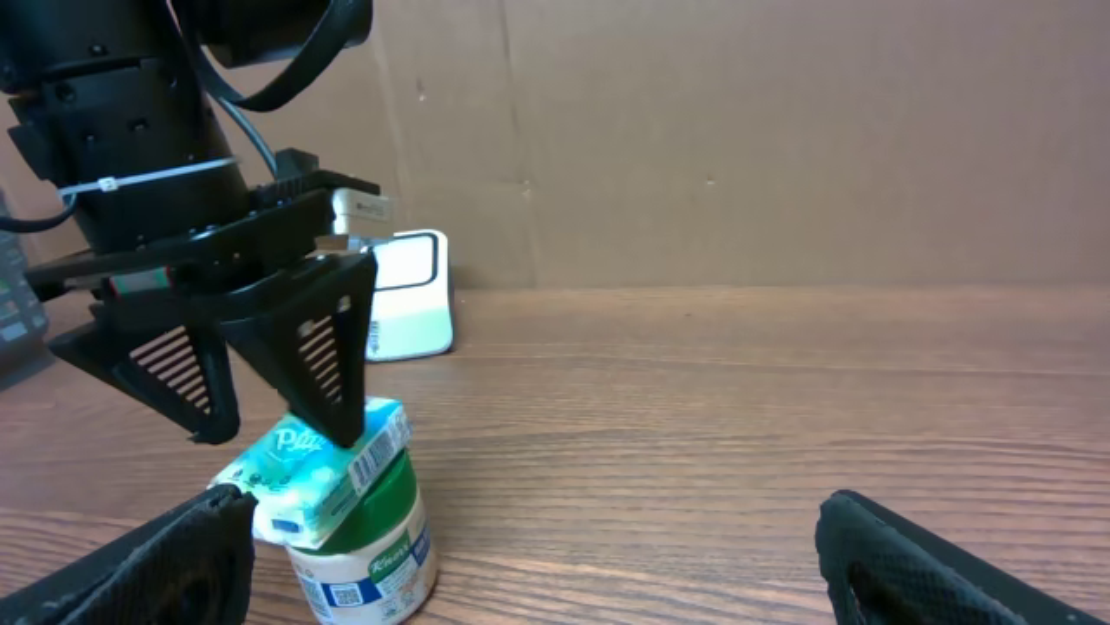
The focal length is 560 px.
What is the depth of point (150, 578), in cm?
7.1
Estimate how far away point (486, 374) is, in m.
0.496
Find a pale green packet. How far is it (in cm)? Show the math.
Location: (306, 476)
Edges: (283, 419), (355, 501)
Span in the image = sqrt((355 - 283)^2 + (501 - 419)^2) = 109 px
Real span ≈ 4.7 cm
Depth = focal length * real span / span in the image = 560 * 4.7 / 109 = 24.1 cm
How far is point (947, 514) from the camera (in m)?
0.309
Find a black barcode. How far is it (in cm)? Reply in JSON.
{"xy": [314, 592], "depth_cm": 25.5}
